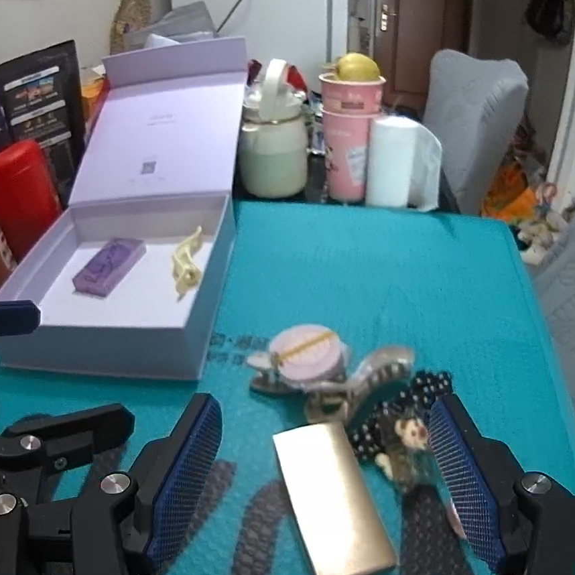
Between the pink round compact at (306, 352) and the purple case, which is nearer the lens?
The pink round compact
For my lab report, what is the width of the pink round compact at (306, 352)? Answer in meters.
0.050 metres
Checking: how far is the lilac box from my camera right now? Answer in meters.
0.467 metres
